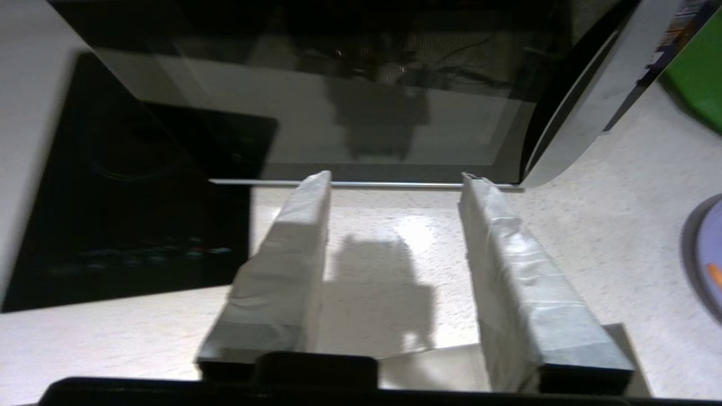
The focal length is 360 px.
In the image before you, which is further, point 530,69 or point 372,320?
point 372,320

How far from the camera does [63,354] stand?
379 millimetres

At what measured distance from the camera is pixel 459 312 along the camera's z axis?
37.6cm

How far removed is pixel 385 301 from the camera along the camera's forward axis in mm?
384

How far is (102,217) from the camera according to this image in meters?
0.44

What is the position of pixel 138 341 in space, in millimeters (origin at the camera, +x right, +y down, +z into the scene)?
(-236, 144, 380)

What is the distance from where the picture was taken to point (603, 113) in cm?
26.0

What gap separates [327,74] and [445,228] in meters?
0.22

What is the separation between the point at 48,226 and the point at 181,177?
0.557 ft

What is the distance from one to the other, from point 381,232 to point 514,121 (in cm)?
18.4

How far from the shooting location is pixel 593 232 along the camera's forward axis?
16.02 inches

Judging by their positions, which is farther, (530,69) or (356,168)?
(356,168)

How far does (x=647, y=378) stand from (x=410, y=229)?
267 millimetres

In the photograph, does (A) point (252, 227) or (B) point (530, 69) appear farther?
(A) point (252, 227)

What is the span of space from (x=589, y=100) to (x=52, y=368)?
0.55 metres

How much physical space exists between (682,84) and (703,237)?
21.3 centimetres

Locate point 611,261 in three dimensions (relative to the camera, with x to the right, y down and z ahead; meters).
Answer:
(0.269, 0.062, 0.391)

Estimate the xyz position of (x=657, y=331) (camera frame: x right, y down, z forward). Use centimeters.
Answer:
(29.5, 12.8, 36.1)

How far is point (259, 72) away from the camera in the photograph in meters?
0.28

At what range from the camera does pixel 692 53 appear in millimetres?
499

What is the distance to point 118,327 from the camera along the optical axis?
38.7cm
